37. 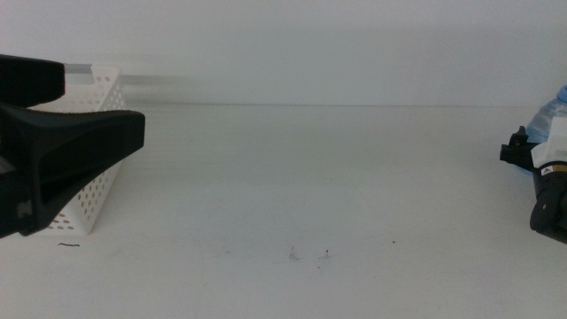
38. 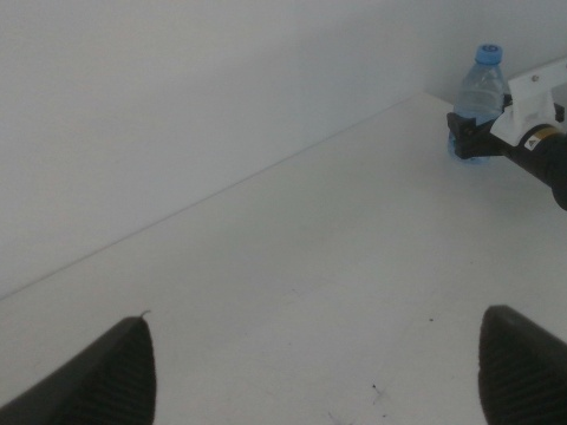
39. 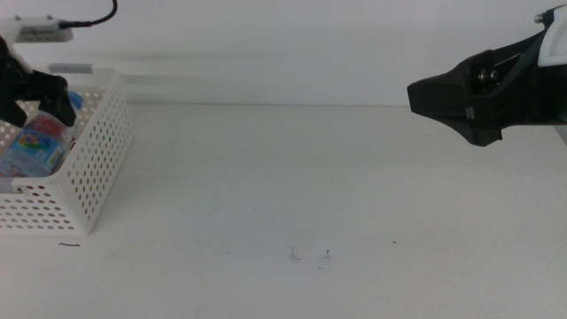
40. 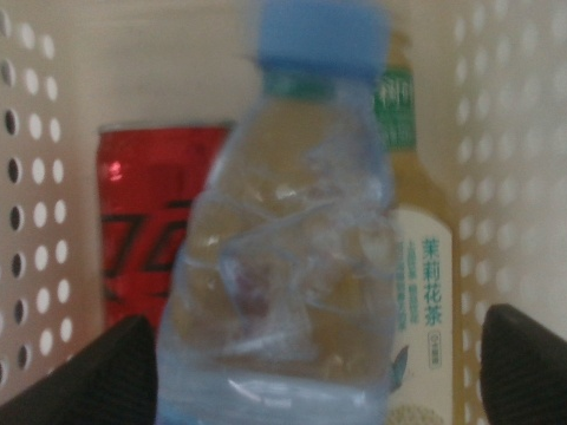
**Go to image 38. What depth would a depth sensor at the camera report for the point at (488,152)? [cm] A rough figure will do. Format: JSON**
{"result_cm": 69}

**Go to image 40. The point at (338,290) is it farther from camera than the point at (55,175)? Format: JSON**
{"result": false}

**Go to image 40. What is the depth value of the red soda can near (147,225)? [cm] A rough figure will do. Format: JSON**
{"result_cm": 20}

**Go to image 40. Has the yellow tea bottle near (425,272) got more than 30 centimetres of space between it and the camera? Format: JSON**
{"result": false}

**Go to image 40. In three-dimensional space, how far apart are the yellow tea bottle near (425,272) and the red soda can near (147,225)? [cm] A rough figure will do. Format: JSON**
{"result_cm": 11}

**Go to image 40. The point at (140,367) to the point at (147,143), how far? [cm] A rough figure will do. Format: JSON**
{"result_cm": 11}

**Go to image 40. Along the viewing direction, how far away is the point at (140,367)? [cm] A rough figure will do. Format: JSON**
{"result_cm": 11}

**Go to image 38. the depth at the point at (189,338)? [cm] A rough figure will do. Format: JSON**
{"result_cm": 58}

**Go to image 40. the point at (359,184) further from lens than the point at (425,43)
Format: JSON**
{"result": false}

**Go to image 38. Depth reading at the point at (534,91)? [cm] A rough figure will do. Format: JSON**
{"result_cm": 60}

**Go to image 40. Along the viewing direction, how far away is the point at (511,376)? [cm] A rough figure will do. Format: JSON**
{"result_cm": 10}

